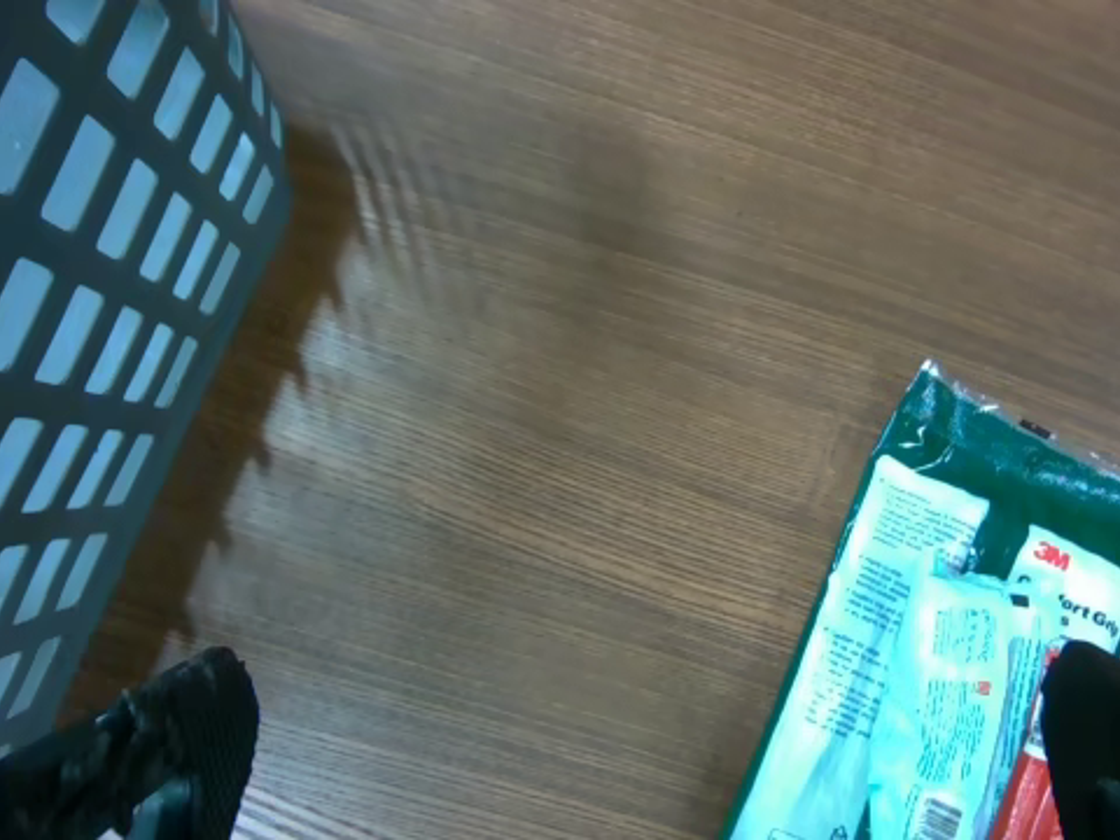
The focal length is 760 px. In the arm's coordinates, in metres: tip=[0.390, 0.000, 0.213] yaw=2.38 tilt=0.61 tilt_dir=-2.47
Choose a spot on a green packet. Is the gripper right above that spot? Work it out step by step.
Green packet: pixel (962, 631)
Going straight down, the gripper lands at: (598, 580)
Error right in the image ≈ 0.135 m
Error up in the image ≈ -0.017 m
Image right, in the arm's axes = (cos(yaw), sin(yaw)) = (cos(2.38), sin(2.38)) = (-0.724, 0.690)
Image up, in the arm's axes = (-sin(yaw), cos(yaw)) = (-0.690, -0.724)
Move = error right * image right + error up * image up = 0.135 * (-0.724, 0.690) + (-0.017) * (-0.690, -0.724) = (-0.086, 0.105) m
New position = tip + move = (0.390, 0.000) + (-0.086, 0.105) = (0.304, 0.105) m
Length of the move = sqrt((-0.086)^2 + 0.105^2) = 0.136 m
Lined up (within 0.02 m)? 0.136 >= 0.02, so no
